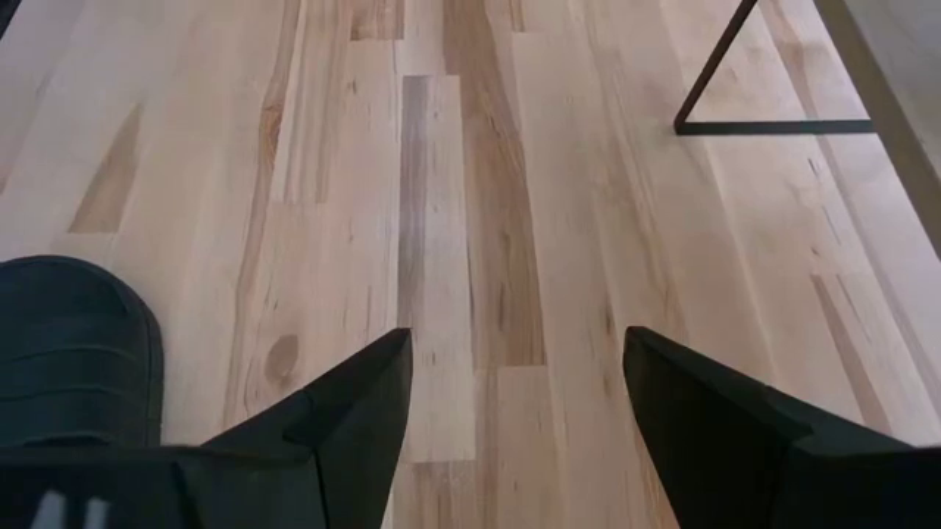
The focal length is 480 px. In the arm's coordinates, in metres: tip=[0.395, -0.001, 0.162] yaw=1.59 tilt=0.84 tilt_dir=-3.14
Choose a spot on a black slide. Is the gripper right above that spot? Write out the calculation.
Black slide: pixel (80, 331)
Where the gripper would land: (495, 444)
Error right in the picture ≈ -0.207 m
Error up in the picture ≈ 0.045 m
Picture right, in the arm's axes = (cos(yaw), sin(yaw)) = (cos(1.59), sin(1.59)) = (-0.019, 1.000)
Picture up, in the arm's axes = (-sin(yaw), cos(yaw)) = (-1.000, -0.019)
Move = error right * picture right + error up * picture up = -0.207 * (-0.019, 1.000) + 0.045 * (-1.000, -0.019) = (-0.041, -0.208) m
Target = tip + move = (0.395, -0.001) + (-0.041, -0.208) = (0.354, -0.209) m
Length of the move = sqrt((-0.041)^2 + (-0.208)^2) = 0.212 m
Lined up (within 0.02 m)? 0.212 >= 0.02, so no
